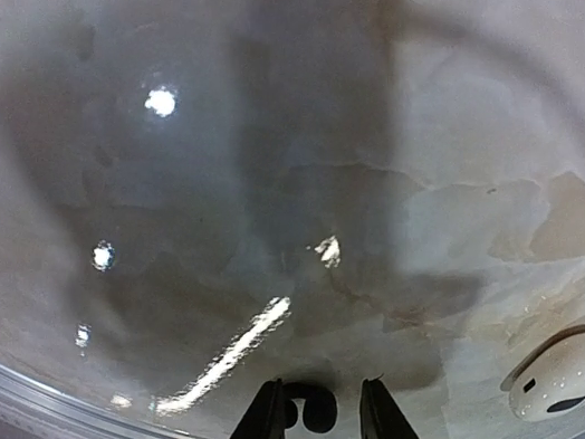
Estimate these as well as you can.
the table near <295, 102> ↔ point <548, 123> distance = 5 centimeters
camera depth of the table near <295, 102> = 6 centimeters
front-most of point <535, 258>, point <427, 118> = Point <427, 118>
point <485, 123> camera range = 7 centimeters
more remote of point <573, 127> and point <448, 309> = Point <448, 309>
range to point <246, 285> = 9 centimeters
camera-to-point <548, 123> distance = 6 centimeters
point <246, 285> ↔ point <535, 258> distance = 8 centimeters
